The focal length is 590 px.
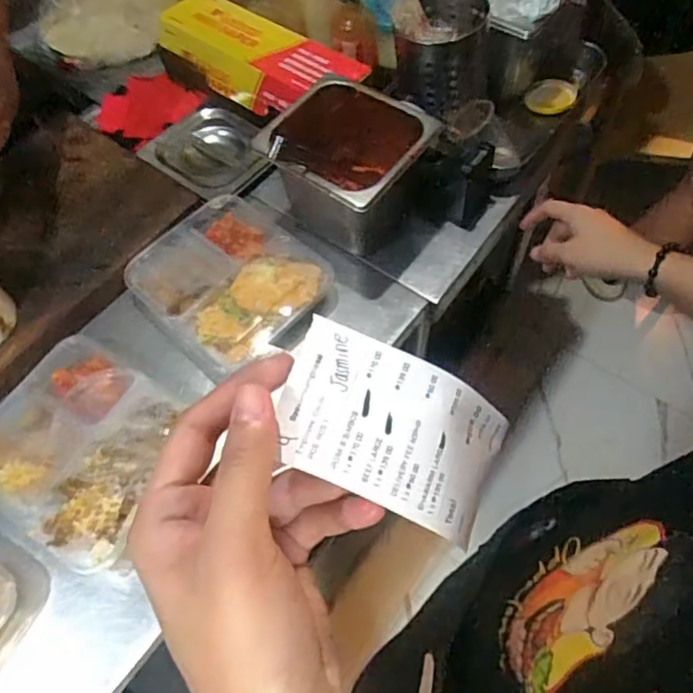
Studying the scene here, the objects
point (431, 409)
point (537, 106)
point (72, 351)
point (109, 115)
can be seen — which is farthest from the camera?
point (109, 115)

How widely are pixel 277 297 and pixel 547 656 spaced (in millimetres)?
462

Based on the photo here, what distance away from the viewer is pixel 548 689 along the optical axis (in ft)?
0.95

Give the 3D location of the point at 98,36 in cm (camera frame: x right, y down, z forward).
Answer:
(-42.1, -52.6, 94.4)

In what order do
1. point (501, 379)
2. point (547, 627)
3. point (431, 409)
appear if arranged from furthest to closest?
point (501, 379), point (547, 627), point (431, 409)

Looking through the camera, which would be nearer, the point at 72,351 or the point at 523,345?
the point at 72,351

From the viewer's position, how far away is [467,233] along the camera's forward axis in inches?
29.96

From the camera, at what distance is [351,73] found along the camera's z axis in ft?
2.55

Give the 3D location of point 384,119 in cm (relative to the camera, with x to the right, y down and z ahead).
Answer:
(4.5, -27.4, 68.6)

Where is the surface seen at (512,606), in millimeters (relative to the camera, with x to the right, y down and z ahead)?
(101, 158, 379)

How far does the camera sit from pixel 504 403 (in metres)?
1.61

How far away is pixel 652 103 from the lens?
1105 mm

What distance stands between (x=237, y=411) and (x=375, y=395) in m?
0.05

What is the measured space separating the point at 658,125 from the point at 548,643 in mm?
1196

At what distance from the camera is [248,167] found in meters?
0.81

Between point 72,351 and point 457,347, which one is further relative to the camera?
point 457,347

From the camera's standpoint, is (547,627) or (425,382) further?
(547,627)

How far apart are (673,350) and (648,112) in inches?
22.66

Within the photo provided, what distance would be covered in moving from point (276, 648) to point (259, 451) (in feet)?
0.19

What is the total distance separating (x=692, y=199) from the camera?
1320 millimetres

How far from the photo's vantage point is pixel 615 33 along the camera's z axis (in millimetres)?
871

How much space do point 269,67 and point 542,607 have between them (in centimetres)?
71.0

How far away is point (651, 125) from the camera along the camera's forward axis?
3.840ft
